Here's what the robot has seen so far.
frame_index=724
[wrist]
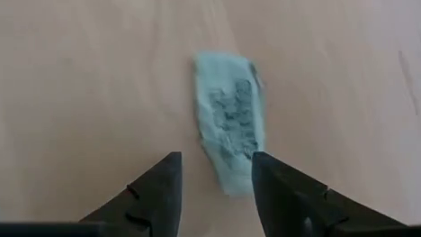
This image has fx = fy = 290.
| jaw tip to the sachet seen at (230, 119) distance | 2.0 centimeters |
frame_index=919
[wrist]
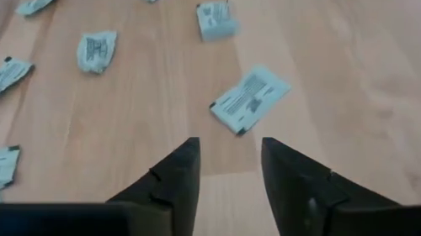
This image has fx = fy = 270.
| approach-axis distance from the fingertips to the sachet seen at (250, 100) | 10.6 centimeters |
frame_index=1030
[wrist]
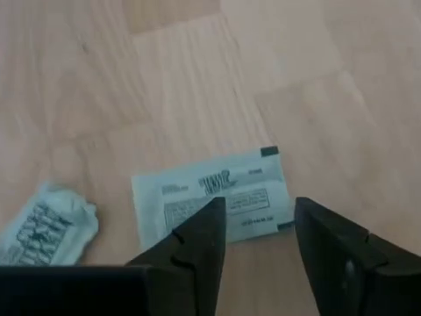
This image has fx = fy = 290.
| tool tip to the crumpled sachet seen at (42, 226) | 8.6 centimeters |
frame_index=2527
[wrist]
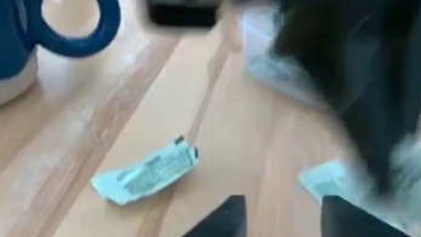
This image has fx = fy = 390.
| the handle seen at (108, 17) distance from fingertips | 22.5 centimeters |
